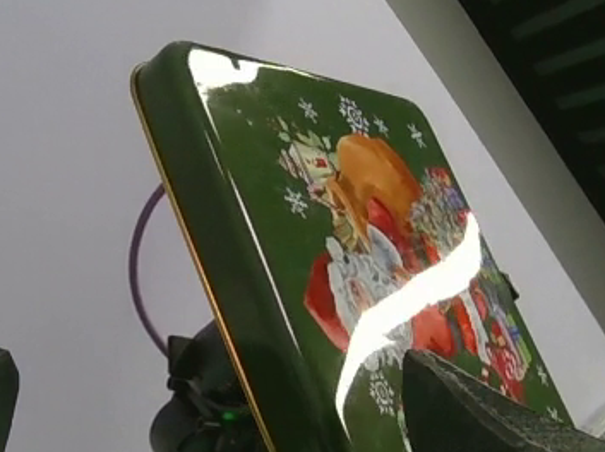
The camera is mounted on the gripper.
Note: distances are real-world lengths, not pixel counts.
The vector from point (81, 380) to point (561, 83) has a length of 229cm.
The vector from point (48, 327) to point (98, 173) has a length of 19cm.
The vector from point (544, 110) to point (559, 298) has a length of 192cm.
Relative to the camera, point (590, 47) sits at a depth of 237cm.
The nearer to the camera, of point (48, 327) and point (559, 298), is point (48, 327).
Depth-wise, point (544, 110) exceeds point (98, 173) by 193cm.
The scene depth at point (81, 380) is 77cm.
